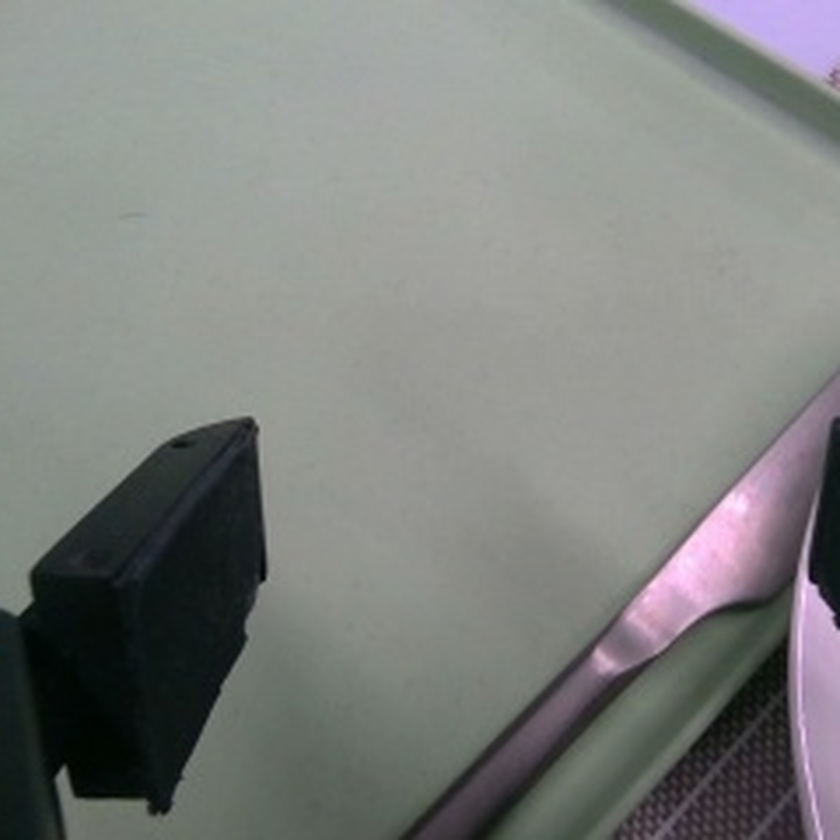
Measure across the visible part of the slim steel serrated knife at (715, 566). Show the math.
Real span ≈ 1.8 cm
Opposite edges: (688, 541), (754, 603)
Span in pixels = √((754 - 688)² + (603 - 541)²) = 91 px
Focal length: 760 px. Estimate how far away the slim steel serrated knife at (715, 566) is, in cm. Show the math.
Distance = focal length · real span / span in pixels = 760 · 1.8 / 91 = 15.0 cm
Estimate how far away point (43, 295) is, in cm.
20.7
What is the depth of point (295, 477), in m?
0.181
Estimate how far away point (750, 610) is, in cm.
15.8
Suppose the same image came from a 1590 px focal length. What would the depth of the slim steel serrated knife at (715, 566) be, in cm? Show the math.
Distance = focal length · real span / span in pixels = 1590 · 1.8 / 91 = 31.5 cm
